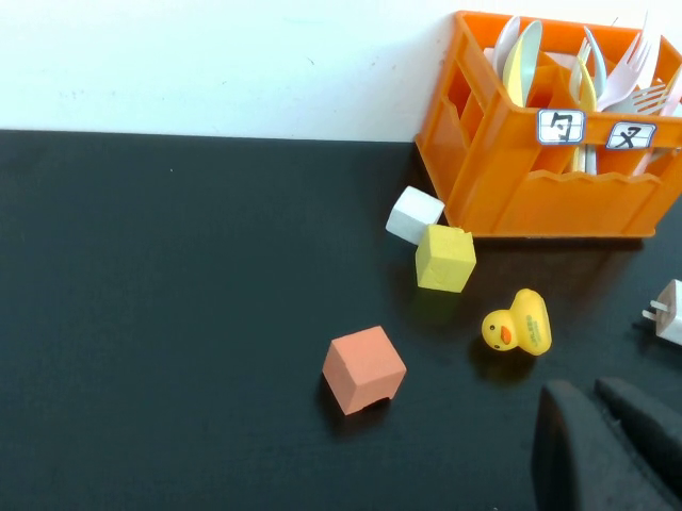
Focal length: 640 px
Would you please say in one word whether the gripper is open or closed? Closed
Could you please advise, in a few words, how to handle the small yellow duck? Grip its body gently
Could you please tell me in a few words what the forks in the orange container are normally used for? Eating food
Is it more than 50 inches from the camera to the holder located at (544, 181)? Yes or no? no
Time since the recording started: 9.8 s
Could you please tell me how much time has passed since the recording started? 9.8 seconds have passed since the recording started.
